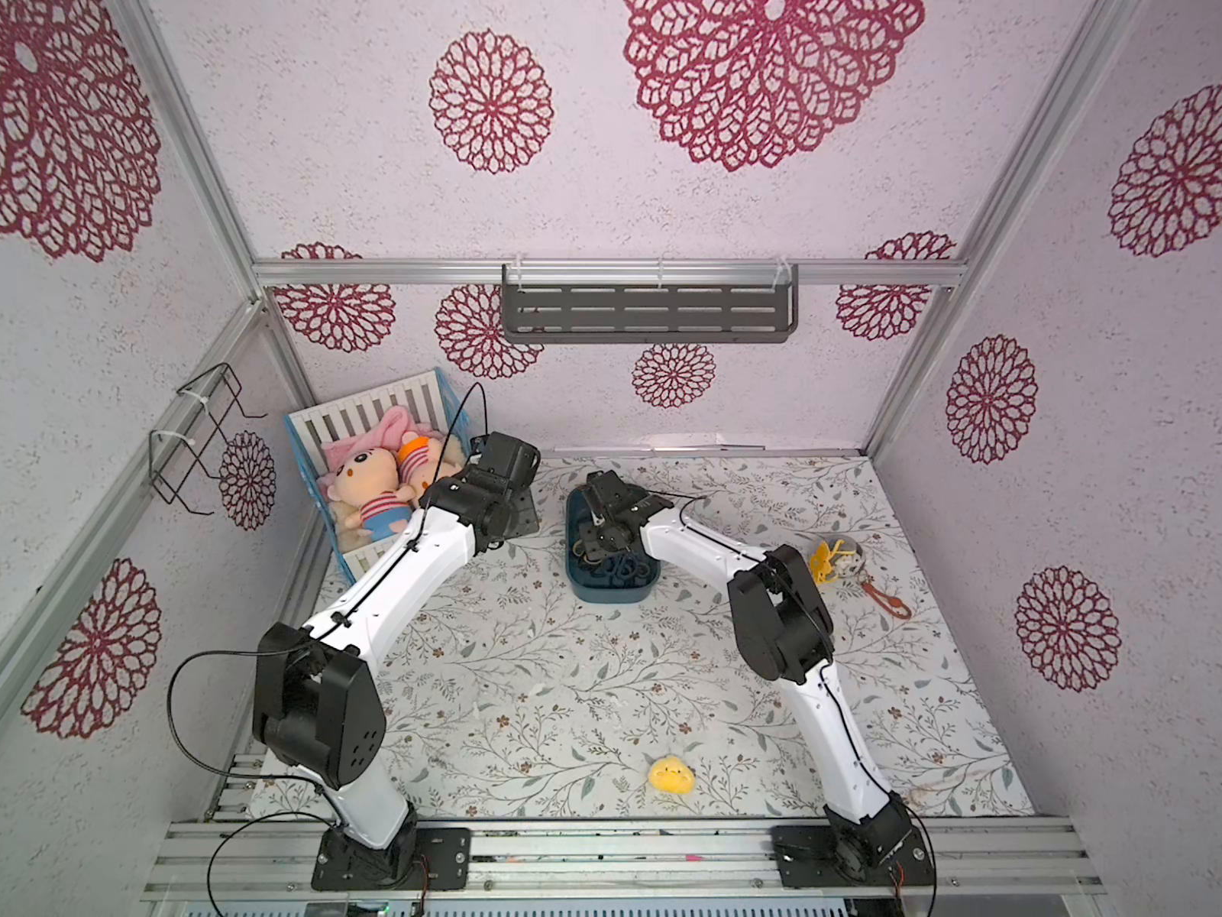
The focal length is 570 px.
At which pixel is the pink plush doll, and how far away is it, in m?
(360, 472), 0.985 m
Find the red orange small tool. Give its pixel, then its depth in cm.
(888, 602), 100.8 cm
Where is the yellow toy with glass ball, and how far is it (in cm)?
(835, 558), 98.9 cm
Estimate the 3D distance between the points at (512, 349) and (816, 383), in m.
0.627
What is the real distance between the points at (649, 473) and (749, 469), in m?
0.218
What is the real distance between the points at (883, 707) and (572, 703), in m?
0.488
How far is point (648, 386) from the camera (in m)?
1.191
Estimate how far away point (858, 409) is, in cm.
121.7
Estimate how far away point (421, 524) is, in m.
0.554
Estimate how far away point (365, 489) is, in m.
0.994
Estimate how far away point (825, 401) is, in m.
1.200
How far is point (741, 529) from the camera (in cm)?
111.6
